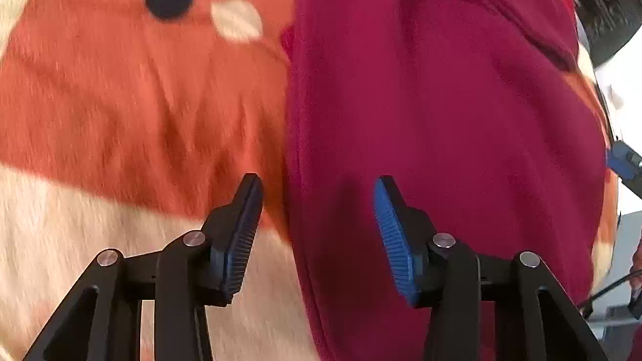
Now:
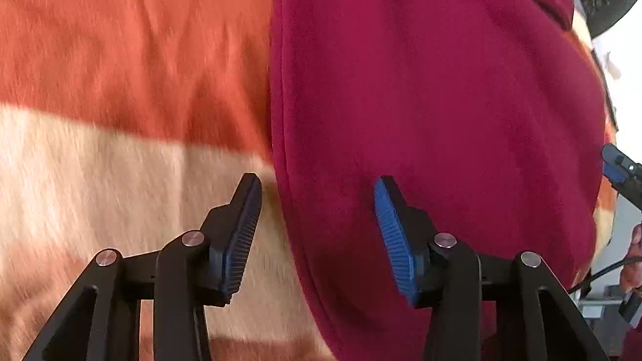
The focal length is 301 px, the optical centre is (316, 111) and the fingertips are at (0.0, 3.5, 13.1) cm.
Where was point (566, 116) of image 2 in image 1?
[565, 156]
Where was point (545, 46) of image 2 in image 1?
[547, 93]
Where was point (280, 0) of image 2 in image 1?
[295, 67]
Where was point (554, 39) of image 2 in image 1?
[556, 85]
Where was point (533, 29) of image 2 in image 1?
[536, 78]
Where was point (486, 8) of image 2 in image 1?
[493, 62]
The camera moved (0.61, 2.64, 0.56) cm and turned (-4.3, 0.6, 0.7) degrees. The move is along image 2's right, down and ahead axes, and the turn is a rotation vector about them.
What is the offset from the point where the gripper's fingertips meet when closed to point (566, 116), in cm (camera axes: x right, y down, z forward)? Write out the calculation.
Match in image 1: (565, 156)
Lens distortion: too large to triangulate
Depth ≈ 19.2 cm
Right of the camera ≈ 21.4 cm
Down from the camera ≈ 0.4 cm
Offset = (right, down, depth) − fingertips = (21.4, 0.4, 19.2) − (0.0, 3.5, 13.1) = (21.4, -3.1, 6.1) cm
Between the fingers? no
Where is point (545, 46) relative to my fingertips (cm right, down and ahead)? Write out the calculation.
Match in image 1: (547, 93)
Lens distortion: too large to triangulate
Depth ≈ 19.9 cm
Right of the camera ≈ 19.6 cm
Down from the camera ≈ -5.6 cm
Offset = (right, down, depth) − fingertips = (19.6, -5.6, 19.9) − (0.0, 3.5, 13.1) = (19.6, -9.1, 6.8) cm
Between the fingers? no
